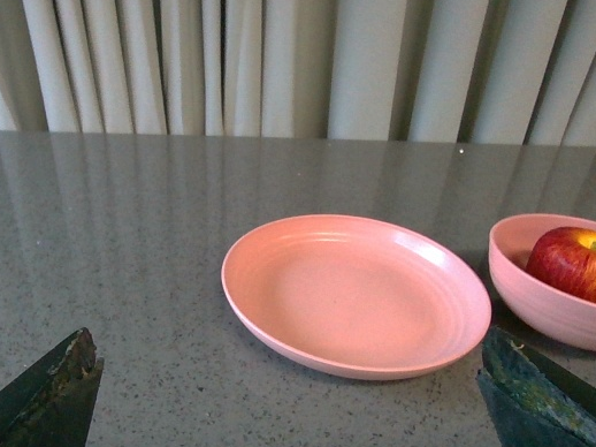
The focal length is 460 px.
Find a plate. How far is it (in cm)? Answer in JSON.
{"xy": [354, 294], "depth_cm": 36.4}
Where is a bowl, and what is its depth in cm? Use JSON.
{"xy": [527, 294], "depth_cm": 29.9}
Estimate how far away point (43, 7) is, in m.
0.64
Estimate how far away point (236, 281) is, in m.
0.35
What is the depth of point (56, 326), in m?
0.33
